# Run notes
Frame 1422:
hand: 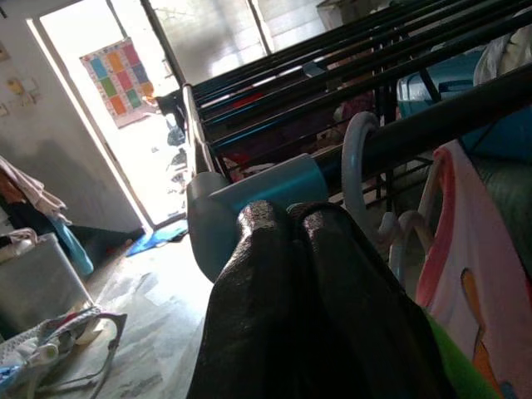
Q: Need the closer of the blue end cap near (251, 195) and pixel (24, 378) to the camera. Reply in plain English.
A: The blue end cap near (251, 195) is closer to the camera.
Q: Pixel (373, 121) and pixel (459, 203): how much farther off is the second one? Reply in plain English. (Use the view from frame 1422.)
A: Something like 10.4 centimetres.
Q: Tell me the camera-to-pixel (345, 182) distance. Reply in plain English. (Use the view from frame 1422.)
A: Roughly 14.3 centimetres from the viewpoint.
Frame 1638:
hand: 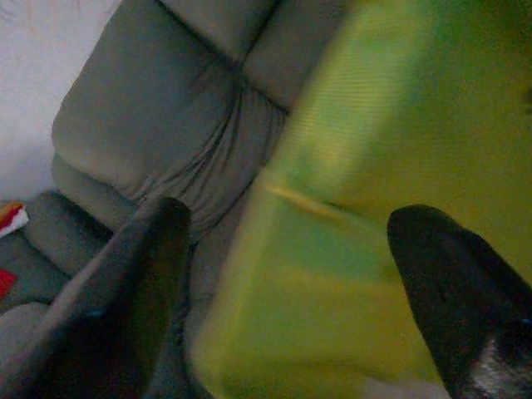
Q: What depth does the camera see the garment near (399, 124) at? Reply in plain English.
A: Approximately 10.2 centimetres.
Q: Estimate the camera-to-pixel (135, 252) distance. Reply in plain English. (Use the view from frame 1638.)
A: Somewhere near 6.9 centimetres.
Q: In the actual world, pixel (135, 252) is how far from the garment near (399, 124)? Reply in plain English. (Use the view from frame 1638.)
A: About 8.2 centimetres.
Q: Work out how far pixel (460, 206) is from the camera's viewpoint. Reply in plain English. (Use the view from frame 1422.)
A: Depth: 26.8 centimetres.
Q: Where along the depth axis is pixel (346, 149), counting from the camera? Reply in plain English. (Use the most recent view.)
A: 10.3 centimetres from the camera.
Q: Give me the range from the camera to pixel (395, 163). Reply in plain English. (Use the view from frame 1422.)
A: Its depth is about 16.9 centimetres.
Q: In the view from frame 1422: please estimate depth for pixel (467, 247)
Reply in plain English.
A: Approximately 26.0 centimetres.
